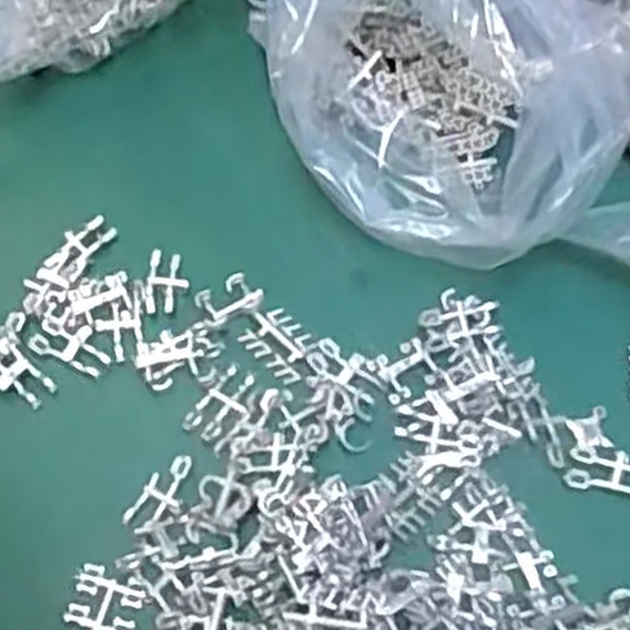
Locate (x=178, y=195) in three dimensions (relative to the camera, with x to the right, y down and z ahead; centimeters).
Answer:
(-6.5, -5.6, 46.6)

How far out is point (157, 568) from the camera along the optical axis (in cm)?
34.8

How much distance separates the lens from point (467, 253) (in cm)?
40.1

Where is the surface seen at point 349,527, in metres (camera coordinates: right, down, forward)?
(0.012, 0.075, 0.345)

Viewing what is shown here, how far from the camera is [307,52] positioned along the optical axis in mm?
403

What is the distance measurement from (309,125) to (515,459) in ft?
0.514

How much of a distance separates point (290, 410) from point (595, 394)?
0.120 meters

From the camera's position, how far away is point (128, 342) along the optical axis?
402mm

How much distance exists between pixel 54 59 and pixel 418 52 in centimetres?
17.3

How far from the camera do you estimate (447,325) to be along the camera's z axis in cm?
40.7

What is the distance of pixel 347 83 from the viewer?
457 mm

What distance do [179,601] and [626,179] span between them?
0.276 metres

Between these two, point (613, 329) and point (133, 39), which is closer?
point (613, 329)

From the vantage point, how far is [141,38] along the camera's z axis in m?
0.493

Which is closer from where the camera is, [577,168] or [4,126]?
[577,168]

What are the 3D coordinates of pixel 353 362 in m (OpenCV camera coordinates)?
(0.015, 0.019, 0.397)

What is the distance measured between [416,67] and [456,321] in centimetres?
13.3

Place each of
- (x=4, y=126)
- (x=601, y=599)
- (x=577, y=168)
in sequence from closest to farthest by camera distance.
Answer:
1. (x=601, y=599)
2. (x=577, y=168)
3. (x=4, y=126)

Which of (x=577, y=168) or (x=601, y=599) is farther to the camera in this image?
(x=577, y=168)

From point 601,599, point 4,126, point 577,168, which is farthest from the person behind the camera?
point 4,126

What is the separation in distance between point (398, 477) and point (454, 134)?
0.170m

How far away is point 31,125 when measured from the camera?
0.468 meters

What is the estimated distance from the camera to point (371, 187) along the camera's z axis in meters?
0.429
